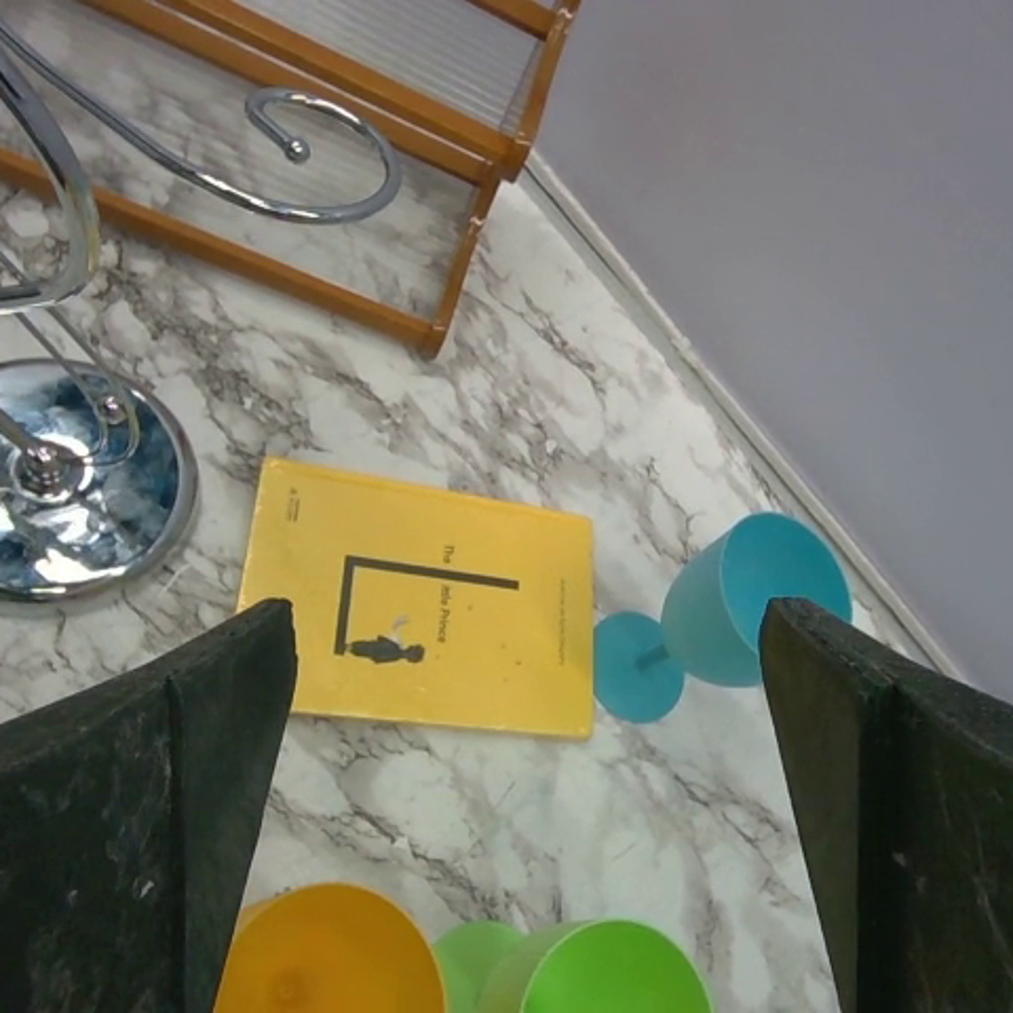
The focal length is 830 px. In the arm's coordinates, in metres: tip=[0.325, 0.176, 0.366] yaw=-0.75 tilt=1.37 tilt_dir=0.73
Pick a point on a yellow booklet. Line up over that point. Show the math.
Yellow booklet: pixel (440, 602)
Spot straight below the gripper: (278, 821)
Error right in the image ≈ 0.075 m
Error up in the image ≈ 0.126 m
Image right, in the arm's axes = (cos(yaw), sin(yaw)) = (cos(-0.75), sin(-0.75)) = (0.732, -0.682)
Image up, in the arm's axes = (-sin(yaw), cos(yaw)) = (0.682, 0.732)
Move = error right × image right + error up × image up = 0.075 × (0.732, -0.682) + 0.126 × (0.682, 0.732) = (0.141, 0.041) m
Target = tip + move = (0.325, 0.176) + (0.141, 0.041) = (0.466, 0.217) m
Length of the move = √(0.141² + 0.041²) = 0.147 m
Lined up already (within 0.02 m)? 0.147 ≥ 0.02, so no
